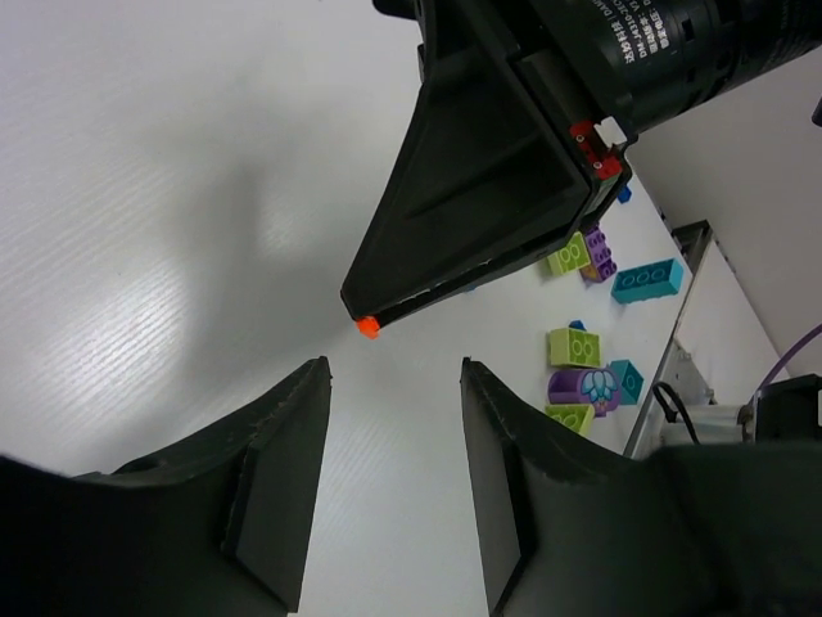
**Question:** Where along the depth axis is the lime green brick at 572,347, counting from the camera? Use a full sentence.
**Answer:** The lime green brick at 572,347 lies at roughly 0.438 m from the camera.

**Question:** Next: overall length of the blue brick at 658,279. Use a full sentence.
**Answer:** The longest measurement of the blue brick at 658,279 is around 0.067 m.

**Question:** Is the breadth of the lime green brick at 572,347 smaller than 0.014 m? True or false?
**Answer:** false

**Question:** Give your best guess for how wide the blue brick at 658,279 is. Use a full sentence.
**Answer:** The true width of the blue brick at 658,279 is 0.033 m.

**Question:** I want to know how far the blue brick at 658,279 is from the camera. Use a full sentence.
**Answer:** The estimated depth of the blue brick at 658,279 from the camera is 0.492 m.

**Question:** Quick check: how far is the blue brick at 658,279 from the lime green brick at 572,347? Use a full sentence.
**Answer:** The distance from the blue brick at 658,279 to the lime green brick at 572,347 is 0.132 m.

